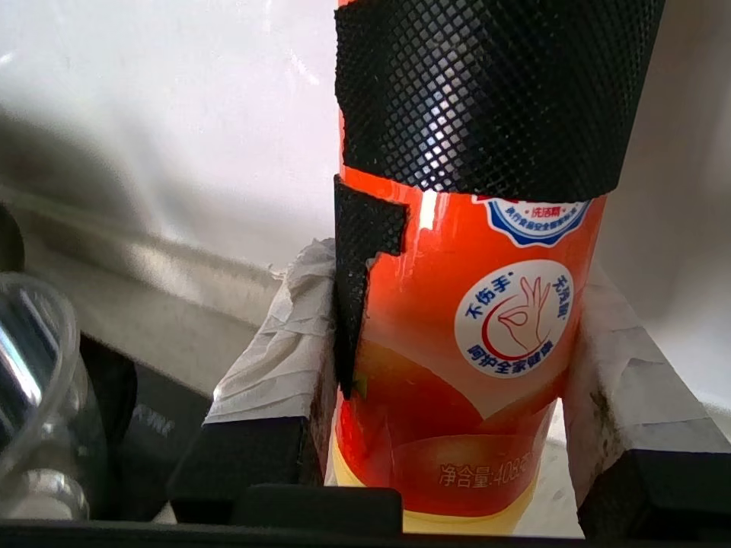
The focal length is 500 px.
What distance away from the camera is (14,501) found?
208mm

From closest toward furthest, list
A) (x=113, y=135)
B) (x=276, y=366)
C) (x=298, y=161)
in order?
(x=276, y=366) → (x=298, y=161) → (x=113, y=135)

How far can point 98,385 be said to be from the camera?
0.31 m

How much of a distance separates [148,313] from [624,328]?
1.096 feet

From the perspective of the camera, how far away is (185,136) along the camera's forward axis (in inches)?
10.42

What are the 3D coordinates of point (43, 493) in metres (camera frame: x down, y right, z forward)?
(0.094, -0.138, 0.216)

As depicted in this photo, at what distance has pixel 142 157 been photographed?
0.30m

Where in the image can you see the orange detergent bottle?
(470, 335)

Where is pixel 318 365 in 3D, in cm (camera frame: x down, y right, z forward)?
(1.8, -0.9, 9.6)

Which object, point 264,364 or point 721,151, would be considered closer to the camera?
point 264,364

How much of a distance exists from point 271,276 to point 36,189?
25.2 cm

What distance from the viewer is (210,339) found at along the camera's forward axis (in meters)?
0.33

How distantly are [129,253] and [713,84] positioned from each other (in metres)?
0.36

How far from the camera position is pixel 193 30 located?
21.3 cm

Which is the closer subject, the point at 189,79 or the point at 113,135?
the point at 189,79

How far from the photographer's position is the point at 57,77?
29.1cm

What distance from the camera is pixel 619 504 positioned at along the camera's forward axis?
78 mm

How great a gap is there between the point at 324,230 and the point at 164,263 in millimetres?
151
